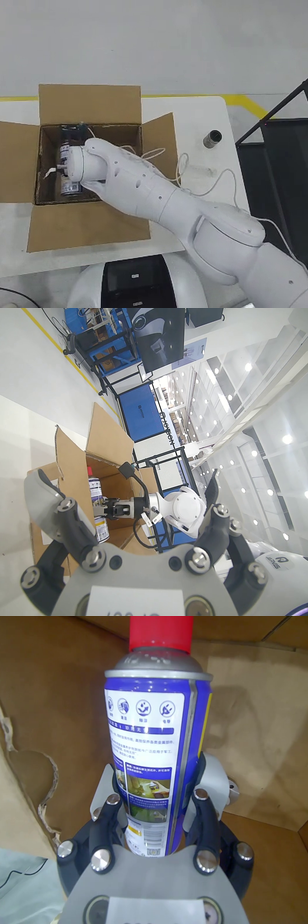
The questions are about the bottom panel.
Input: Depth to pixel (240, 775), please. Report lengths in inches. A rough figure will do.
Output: About 7 inches.
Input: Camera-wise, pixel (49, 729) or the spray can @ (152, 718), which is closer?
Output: The closer one is the spray can @ (152, 718).
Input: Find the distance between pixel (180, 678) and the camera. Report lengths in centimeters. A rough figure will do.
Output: Looks like 6 centimeters.
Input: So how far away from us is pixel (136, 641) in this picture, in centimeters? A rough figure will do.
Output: 7 centimeters from the camera.
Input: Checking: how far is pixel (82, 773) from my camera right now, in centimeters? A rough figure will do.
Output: Around 14 centimeters.
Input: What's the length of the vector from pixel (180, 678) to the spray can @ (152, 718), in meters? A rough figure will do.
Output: Roughly 0.02 meters.
